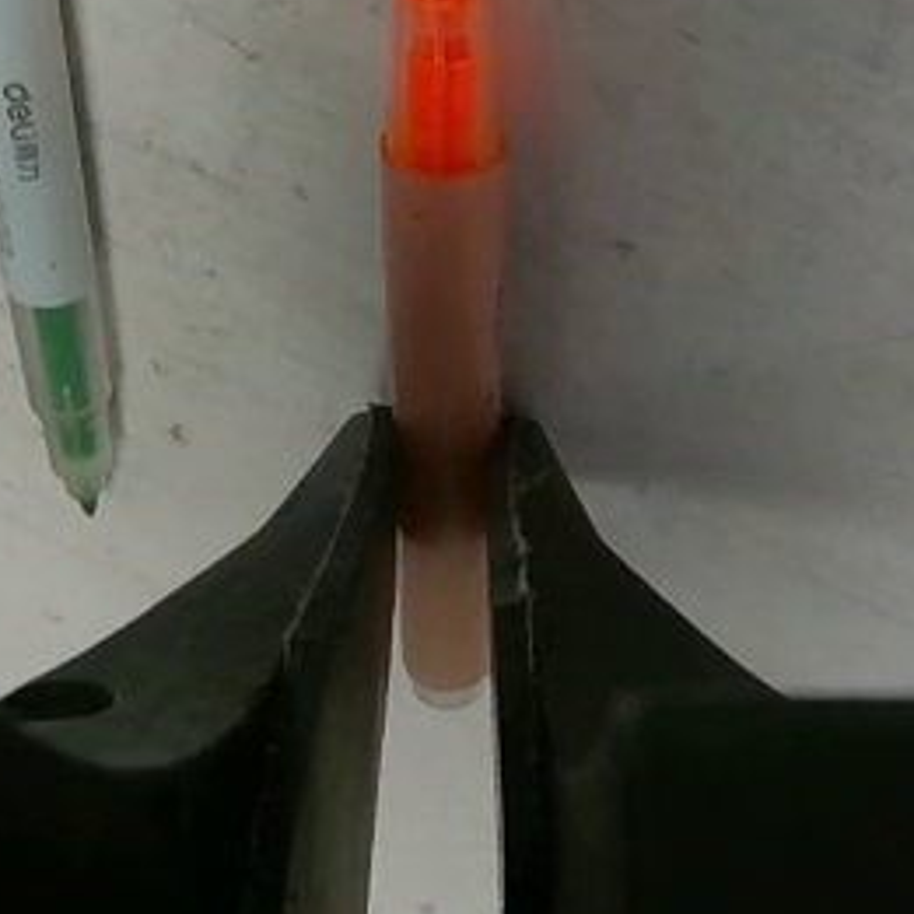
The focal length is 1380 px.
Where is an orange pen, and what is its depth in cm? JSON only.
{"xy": [446, 131], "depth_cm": 11.7}
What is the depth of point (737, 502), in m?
0.145
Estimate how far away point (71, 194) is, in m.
0.139
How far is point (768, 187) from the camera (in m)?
0.117
